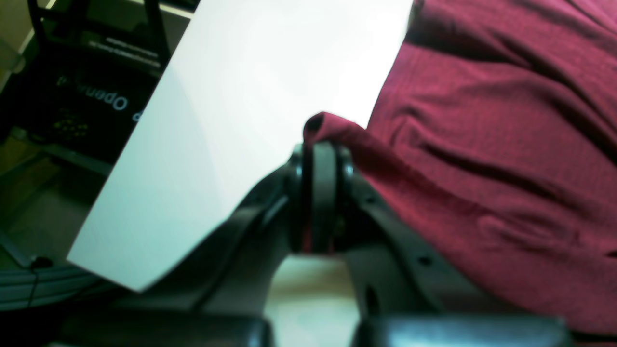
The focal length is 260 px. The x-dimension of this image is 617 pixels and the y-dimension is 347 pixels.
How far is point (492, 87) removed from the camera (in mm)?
243

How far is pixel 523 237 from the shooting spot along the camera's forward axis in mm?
204

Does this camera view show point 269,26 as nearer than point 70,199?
Yes

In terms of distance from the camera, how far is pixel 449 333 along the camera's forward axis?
0.04 metres

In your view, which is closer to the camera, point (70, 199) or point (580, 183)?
point (580, 183)

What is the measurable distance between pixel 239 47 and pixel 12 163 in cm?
134.6

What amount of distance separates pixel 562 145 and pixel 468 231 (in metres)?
0.12

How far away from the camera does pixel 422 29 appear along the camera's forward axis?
10.25 inches

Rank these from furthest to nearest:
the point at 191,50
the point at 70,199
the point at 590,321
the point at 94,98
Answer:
1. the point at 70,199
2. the point at 94,98
3. the point at 191,50
4. the point at 590,321

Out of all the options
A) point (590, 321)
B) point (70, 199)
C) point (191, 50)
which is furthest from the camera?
point (70, 199)

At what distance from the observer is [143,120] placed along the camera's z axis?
10.00 inches

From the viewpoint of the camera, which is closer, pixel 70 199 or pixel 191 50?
pixel 191 50

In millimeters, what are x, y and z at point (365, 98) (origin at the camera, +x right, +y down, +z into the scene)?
(48, -73, 247)

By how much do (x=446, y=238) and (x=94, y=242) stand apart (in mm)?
298

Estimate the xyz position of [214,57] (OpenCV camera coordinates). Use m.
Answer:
(-0.101, -0.121, 0.266)

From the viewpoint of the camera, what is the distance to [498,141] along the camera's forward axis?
9.09 inches

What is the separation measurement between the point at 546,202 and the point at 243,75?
296 millimetres

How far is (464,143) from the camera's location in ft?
0.76

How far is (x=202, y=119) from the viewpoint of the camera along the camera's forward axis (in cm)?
25.1

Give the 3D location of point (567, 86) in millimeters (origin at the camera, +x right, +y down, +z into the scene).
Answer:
(239, -85, 242)

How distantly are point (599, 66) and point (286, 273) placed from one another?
1.150 ft

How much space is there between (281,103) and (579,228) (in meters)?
0.28

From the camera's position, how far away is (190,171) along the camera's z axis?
24.0 cm
